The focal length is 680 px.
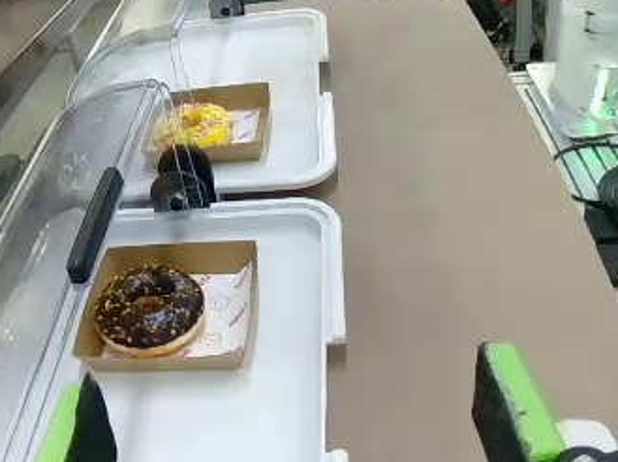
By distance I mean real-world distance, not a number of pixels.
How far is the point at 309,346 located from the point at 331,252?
9.2 cm

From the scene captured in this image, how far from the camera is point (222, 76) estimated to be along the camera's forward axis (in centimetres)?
88.8

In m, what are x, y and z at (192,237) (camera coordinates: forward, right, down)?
(0.639, -0.110, 0.007)

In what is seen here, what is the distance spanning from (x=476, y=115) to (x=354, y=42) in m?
0.249

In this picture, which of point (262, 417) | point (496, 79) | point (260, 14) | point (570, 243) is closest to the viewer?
point (262, 417)

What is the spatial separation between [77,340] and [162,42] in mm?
287

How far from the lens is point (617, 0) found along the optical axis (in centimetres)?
90.8

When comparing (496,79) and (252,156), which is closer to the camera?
(252,156)

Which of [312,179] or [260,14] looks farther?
[260,14]

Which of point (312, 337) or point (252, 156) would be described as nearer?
point (312, 337)

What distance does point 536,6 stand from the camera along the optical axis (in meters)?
2.667

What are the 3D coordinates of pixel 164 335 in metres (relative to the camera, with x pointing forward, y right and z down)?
(0.529, -0.114, 0.084)

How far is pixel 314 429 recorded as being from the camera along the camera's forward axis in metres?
0.478

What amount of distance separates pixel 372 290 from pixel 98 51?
34.3 centimetres

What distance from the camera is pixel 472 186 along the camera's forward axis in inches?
27.18

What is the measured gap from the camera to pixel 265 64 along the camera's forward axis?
0.905m

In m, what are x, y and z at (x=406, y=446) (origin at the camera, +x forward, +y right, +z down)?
(0.474, 0.073, 0.155)

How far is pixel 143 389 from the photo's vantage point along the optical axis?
0.516 meters

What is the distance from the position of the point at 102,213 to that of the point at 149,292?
194 millimetres

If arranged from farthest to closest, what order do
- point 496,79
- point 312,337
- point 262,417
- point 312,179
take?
point 496,79, point 312,179, point 312,337, point 262,417

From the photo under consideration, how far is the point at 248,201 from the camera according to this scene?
0.661m

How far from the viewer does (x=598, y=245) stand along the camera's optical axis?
2.663 feet

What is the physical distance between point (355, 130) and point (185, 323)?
346 mm
